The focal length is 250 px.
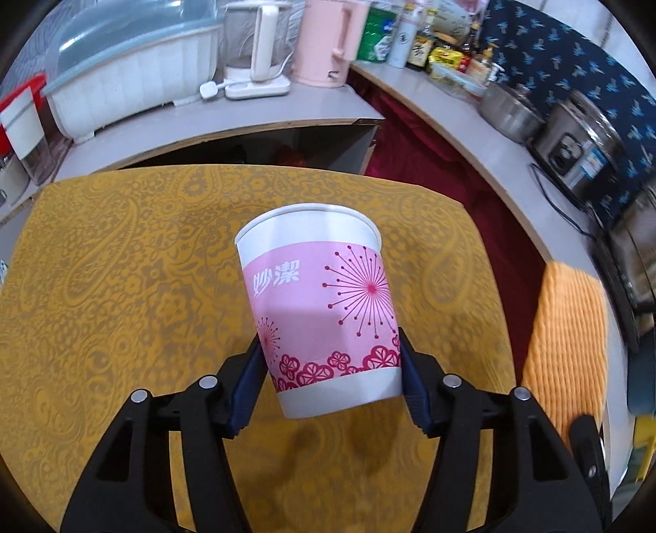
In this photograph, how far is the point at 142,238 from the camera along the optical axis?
0.648ft

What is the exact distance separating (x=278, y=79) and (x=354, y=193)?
0.384 m

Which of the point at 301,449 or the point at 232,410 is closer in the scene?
the point at 232,410

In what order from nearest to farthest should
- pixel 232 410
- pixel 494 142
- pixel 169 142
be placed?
pixel 232 410 → pixel 169 142 → pixel 494 142

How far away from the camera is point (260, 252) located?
0.103m

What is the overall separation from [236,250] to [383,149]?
1.759 feet

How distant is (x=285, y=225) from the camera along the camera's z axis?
4.06 inches

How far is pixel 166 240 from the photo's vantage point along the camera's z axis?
0.663 feet

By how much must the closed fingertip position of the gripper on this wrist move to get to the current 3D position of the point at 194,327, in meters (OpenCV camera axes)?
(-0.103, 0.012, 0.040)

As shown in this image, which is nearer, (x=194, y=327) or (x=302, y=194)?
(x=194, y=327)

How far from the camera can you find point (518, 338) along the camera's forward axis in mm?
416

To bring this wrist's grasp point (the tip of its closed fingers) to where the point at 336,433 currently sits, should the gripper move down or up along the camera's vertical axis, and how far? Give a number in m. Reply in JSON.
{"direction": "down", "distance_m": 0.084}

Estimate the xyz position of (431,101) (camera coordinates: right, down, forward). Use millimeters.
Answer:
(228, -368, 442)

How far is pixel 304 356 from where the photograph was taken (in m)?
0.087

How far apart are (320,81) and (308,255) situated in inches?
22.63

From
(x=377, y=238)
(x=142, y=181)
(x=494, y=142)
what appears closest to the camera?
(x=377, y=238)

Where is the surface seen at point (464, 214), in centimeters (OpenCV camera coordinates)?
(18.1, -7.0, 29.9)

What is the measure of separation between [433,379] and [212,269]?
0.184 meters

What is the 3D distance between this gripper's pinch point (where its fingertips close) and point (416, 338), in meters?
0.105

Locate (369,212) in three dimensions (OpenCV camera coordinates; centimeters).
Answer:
(4.2, -5.7, 25.9)

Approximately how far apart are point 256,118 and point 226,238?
0.287 metres

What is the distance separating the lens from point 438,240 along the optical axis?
26.1 centimetres

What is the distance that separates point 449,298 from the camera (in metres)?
0.226

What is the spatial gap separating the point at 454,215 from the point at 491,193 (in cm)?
16.9

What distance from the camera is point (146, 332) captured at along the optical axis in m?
0.159

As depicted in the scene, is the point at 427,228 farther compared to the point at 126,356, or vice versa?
the point at 427,228

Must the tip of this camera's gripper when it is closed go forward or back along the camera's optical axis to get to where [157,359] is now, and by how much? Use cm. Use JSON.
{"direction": "forward", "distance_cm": 2.0}
